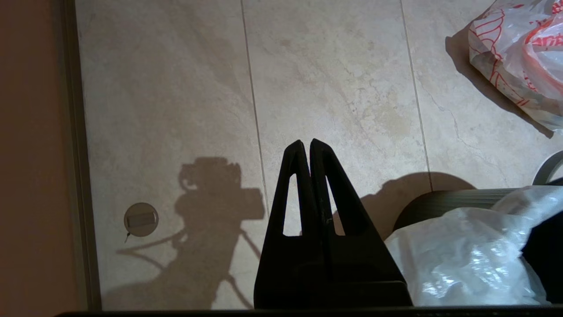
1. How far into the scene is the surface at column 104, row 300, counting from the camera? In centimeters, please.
49.6 cm
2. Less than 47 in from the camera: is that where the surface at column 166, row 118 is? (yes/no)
yes
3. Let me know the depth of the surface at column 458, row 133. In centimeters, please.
53.1 cm
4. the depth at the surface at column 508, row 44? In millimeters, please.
433 mm
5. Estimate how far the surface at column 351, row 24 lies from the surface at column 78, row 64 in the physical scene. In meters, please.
0.511 m
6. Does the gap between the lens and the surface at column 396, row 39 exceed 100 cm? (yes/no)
no
